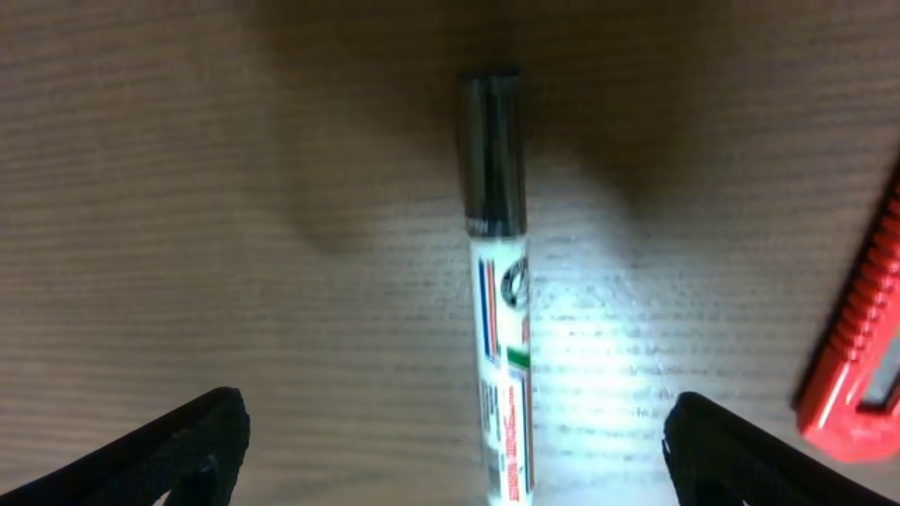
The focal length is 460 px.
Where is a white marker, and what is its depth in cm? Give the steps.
Location: (501, 350)
Endpoints: (473, 290), (528, 288)
Size in the image = sqrt((528 - 473)^2 + (290 - 288)^2) = 55 px
Real size ≈ 1.3 cm
Distance = focal length * real size / size in the image = 460 * 1.3 / 55 = 10.9 cm
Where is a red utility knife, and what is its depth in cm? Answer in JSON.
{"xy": [858, 367], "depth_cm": 11.4}
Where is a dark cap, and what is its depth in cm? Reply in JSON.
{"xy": [491, 148], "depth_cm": 10.2}
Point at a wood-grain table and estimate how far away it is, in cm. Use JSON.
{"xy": [211, 211], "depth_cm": 13.0}
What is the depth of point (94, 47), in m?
0.117
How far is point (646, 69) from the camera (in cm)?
10.2
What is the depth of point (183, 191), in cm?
12.9
